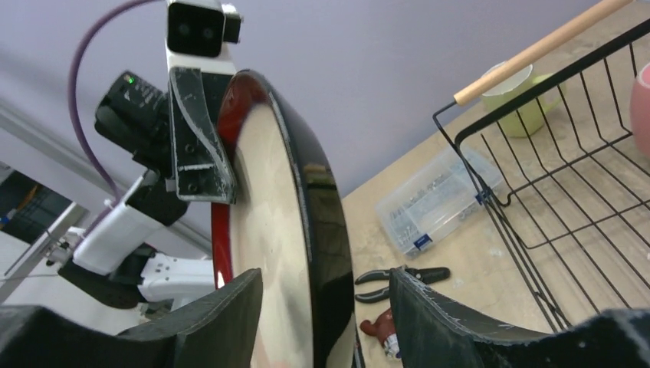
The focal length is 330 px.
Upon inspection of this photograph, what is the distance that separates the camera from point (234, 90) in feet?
0.619

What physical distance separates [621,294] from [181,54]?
1.639 feet

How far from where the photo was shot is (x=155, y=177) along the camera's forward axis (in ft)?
1.196

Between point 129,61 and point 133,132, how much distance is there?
38.3 centimetres

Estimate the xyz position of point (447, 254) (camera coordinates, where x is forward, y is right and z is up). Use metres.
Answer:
(0.525, 0.184, -0.104)

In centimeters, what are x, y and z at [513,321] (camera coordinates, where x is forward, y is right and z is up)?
(40.7, 22.5, -16.5)

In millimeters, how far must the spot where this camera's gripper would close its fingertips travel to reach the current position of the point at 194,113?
163

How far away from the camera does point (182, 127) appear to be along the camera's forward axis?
260 mm

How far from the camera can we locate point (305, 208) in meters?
0.098

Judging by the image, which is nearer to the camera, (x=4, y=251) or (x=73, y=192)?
(x=73, y=192)

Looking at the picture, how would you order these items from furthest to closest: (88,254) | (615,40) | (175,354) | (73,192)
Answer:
(73,192) → (88,254) → (615,40) → (175,354)

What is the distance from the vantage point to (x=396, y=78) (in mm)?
673

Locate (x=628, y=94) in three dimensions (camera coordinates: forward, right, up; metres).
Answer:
(0.491, 0.446, 0.140)

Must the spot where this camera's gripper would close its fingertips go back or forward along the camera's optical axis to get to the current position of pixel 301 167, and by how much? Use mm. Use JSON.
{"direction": "back", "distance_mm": 42}

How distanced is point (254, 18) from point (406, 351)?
624mm

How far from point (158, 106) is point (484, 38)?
1.993 feet

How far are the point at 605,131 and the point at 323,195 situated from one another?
0.556 m

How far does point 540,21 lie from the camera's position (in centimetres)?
63.3

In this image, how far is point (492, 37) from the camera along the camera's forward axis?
642 mm

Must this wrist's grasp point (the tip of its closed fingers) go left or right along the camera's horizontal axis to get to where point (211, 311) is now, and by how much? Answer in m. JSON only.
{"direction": "left", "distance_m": 0.029}

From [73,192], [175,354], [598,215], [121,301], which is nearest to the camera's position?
[175,354]

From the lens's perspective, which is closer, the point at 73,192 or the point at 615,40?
the point at 615,40

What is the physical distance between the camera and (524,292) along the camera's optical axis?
0.420 metres

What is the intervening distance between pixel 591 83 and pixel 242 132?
0.607 metres

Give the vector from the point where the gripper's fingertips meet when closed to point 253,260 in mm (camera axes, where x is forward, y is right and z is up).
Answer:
(73, -49, -11)

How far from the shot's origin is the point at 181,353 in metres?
0.064
